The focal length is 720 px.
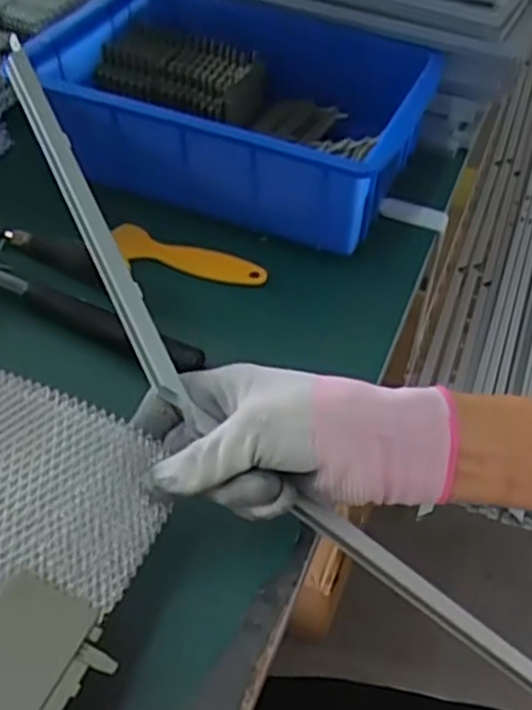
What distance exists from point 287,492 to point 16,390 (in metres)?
0.141

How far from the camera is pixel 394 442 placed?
33.3cm

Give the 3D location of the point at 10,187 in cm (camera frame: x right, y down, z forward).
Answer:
(-20.4, -13.3, 62.1)

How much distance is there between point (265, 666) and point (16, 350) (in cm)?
26.8

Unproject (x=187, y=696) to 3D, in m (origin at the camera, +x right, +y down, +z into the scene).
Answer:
(-0.037, 0.164, 0.336)

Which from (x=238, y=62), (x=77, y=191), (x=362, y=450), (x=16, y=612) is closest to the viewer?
(x=16, y=612)

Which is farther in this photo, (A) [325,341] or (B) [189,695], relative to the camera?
(A) [325,341]

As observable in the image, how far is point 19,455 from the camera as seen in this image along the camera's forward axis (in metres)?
0.344

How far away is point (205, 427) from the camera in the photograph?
36.1 centimetres

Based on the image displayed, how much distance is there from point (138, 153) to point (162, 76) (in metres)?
0.102

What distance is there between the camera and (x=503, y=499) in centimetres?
35.7

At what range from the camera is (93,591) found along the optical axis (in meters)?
0.315

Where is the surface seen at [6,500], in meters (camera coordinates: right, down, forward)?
(-0.115, 0.066, 0.331)

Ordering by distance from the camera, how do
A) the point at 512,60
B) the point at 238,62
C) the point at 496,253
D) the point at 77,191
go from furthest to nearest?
the point at 496,253 > the point at 238,62 > the point at 512,60 > the point at 77,191

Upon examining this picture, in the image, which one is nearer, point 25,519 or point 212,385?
point 25,519

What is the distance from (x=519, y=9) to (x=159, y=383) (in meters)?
0.454

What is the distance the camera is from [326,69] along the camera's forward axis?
667 millimetres

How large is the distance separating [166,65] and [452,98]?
0.813 feet

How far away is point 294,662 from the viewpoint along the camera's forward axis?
0.990 m

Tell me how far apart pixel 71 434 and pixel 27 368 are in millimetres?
152

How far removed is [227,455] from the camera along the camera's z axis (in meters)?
0.335

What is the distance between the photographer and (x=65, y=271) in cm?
53.2

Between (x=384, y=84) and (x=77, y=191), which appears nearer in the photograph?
(x=77, y=191)
